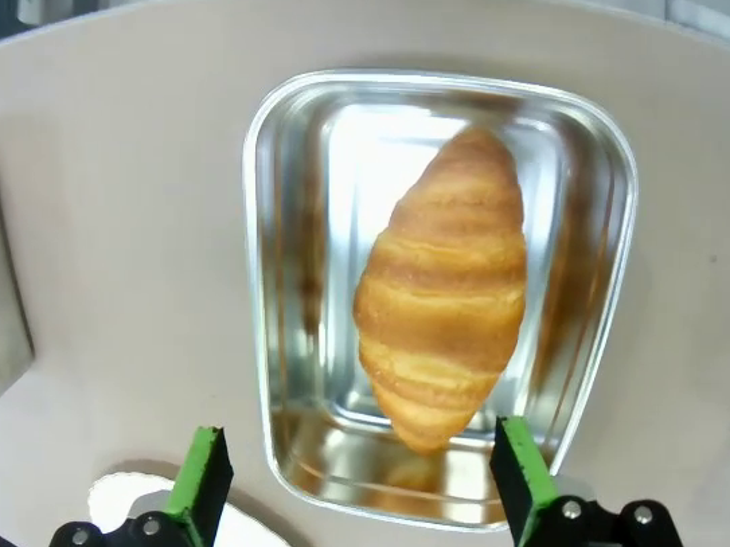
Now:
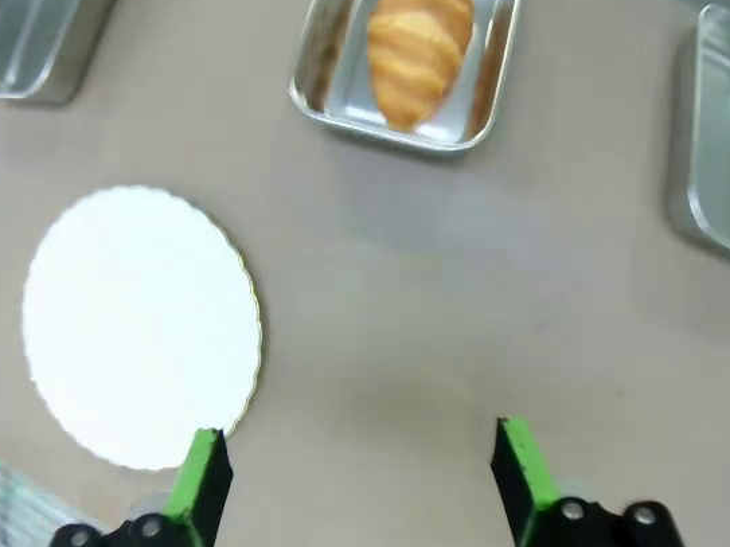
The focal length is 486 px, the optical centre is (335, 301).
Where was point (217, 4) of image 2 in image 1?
[126, 249]
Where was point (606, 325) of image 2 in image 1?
hidden
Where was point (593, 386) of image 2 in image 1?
out of view
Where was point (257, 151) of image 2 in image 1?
[260, 440]
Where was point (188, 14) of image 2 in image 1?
[99, 264]
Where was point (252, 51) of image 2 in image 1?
[202, 323]
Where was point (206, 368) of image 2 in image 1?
out of view
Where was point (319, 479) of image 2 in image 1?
out of view
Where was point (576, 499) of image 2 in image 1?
on the gripper
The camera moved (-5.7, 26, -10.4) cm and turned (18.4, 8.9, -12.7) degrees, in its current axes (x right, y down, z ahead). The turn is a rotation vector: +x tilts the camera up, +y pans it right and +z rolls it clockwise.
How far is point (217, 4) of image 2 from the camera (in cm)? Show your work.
In image 1: (126, 249)
Lens distortion: too large to triangulate
Depth by eye: about 33.5 cm
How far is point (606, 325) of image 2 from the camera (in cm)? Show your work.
In image 1: hidden, so can't triangulate
Depth by eye: about 30.6 cm
